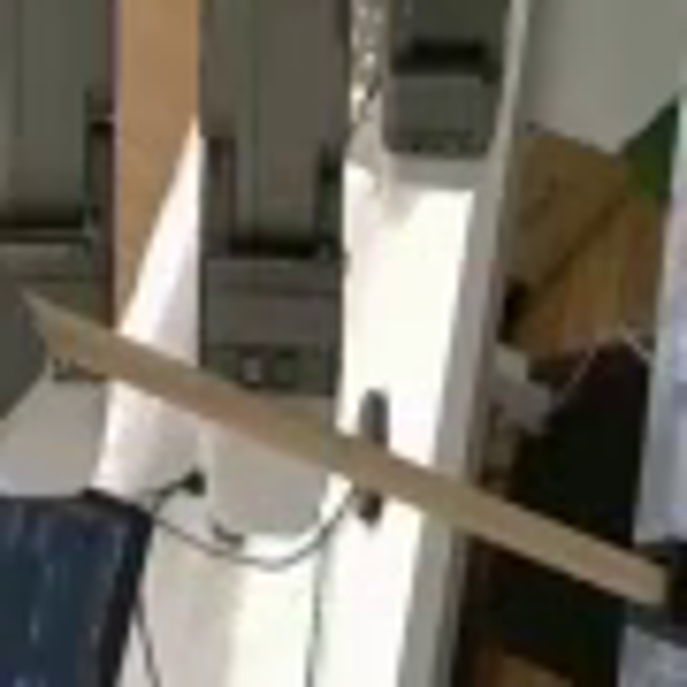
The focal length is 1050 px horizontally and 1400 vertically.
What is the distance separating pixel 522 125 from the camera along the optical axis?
65.2 cm

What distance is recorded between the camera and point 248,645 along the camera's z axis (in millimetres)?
800

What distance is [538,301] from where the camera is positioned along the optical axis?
6.876ft

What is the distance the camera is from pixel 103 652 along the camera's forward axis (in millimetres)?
831

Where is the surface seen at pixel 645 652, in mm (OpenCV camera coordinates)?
(69, 54, 256)

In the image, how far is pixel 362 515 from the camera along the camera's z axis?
2.050 ft

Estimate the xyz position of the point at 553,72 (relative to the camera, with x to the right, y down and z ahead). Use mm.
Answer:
(131, -130, 676)

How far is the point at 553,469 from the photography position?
0.983 m

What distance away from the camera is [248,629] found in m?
0.810

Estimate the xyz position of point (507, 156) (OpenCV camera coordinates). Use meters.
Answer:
(0.094, -0.083, 0.622)

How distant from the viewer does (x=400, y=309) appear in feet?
2.196

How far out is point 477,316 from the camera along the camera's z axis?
1.947ft
